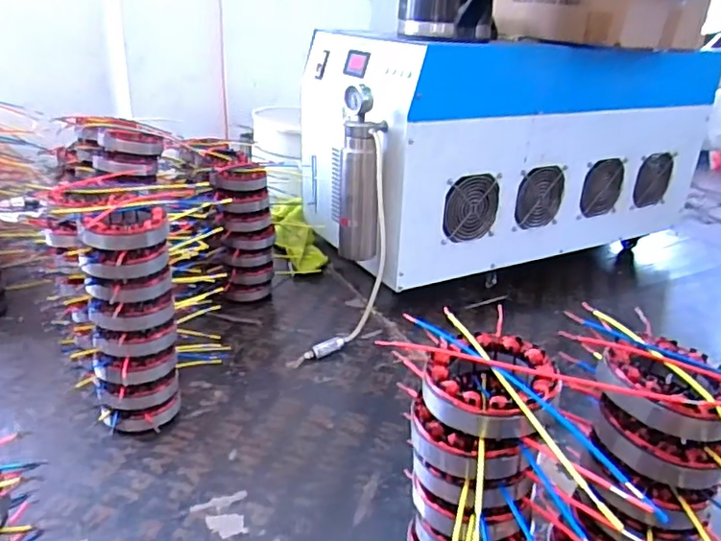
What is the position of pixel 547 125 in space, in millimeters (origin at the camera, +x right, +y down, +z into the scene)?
(309, -240, 970)

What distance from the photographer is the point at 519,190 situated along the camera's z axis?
1.009 meters

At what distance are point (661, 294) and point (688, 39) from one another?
1.489 ft

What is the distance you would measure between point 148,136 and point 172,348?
0.331 m

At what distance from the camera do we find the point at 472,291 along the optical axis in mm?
1069

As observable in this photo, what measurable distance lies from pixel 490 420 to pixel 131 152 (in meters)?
0.678

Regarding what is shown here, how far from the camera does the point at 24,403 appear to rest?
0.720 meters

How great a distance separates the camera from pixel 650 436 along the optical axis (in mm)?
375

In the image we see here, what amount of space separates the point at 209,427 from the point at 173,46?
1.099 meters

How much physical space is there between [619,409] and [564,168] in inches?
29.06

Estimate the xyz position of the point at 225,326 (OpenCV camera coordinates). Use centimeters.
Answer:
(-21.1, 8.8, 93.3)

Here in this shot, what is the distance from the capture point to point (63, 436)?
672 millimetres

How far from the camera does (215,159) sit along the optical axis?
958mm

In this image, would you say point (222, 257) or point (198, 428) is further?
point (222, 257)

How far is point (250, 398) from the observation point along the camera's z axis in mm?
758

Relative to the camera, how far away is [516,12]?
1.009m

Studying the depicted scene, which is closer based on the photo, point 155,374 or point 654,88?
point 155,374

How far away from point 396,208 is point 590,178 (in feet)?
1.359

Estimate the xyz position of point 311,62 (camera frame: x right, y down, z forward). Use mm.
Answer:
(-89, -380, 1092)

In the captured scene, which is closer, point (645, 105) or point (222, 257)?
point (222, 257)

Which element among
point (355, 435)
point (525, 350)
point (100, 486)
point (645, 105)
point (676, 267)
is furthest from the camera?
point (676, 267)

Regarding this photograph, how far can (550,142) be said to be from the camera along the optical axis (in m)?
0.994

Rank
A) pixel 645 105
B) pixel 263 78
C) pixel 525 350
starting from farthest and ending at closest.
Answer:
pixel 263 78 → pixel 645 105 → pixel 525 350
